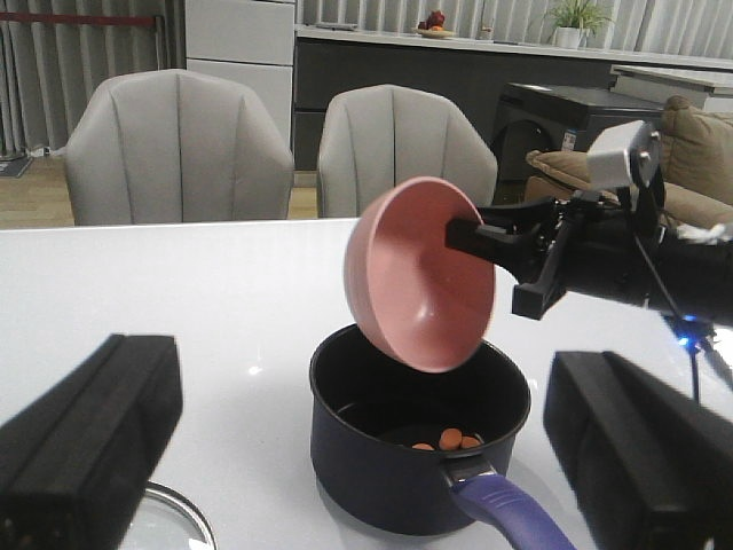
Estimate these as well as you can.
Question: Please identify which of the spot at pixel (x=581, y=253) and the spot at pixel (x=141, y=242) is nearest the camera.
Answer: the spot at pixel (x=581, y=253)

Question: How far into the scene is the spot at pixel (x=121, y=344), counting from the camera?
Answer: about 3.4 in

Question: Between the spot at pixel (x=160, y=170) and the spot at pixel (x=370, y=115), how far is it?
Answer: about 20.2 in

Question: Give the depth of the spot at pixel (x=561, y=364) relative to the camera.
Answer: about 3.9 in

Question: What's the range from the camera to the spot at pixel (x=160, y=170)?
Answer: about 50.4 in

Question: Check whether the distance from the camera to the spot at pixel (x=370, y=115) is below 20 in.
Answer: no

